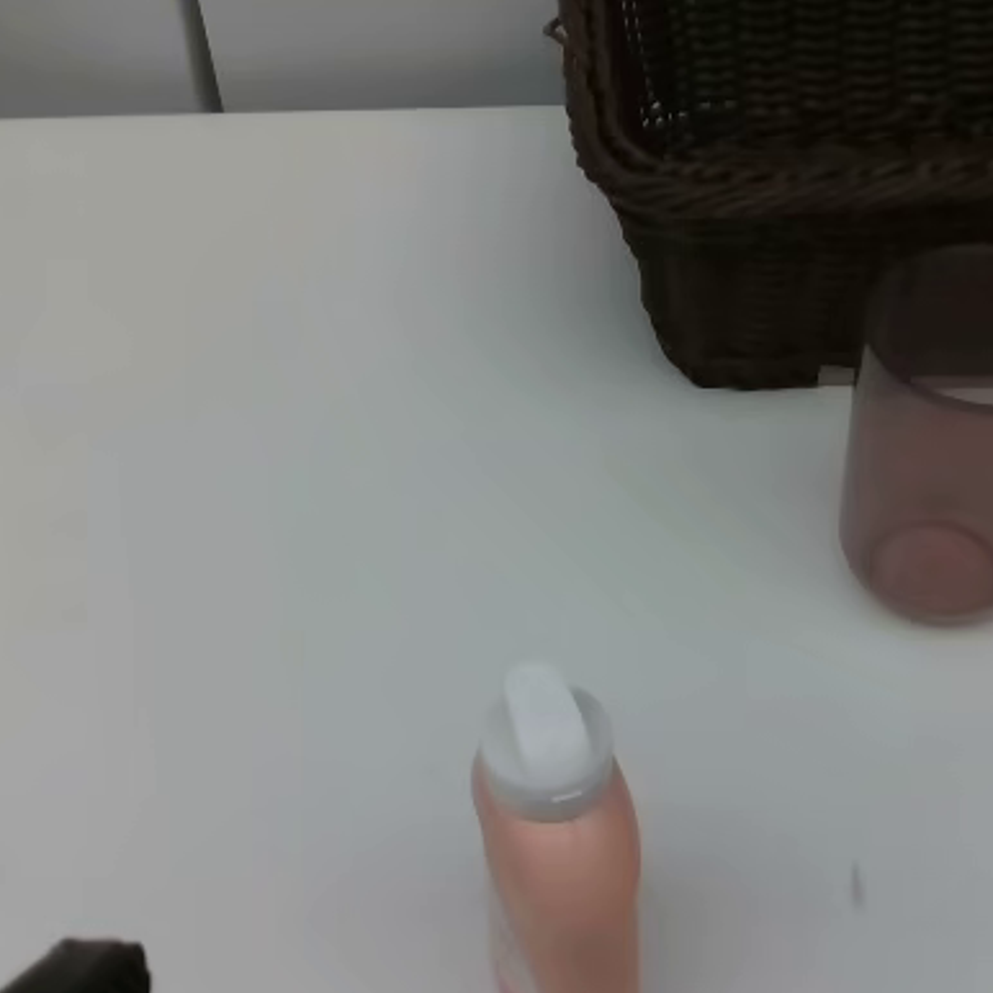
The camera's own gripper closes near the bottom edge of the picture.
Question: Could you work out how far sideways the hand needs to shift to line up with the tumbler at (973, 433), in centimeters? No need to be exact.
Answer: 10 centimeters right

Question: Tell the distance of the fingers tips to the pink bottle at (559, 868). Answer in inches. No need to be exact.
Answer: Approx. 8 inches

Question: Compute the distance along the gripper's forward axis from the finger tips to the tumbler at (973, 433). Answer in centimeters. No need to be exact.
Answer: Approx. 29 centimeters

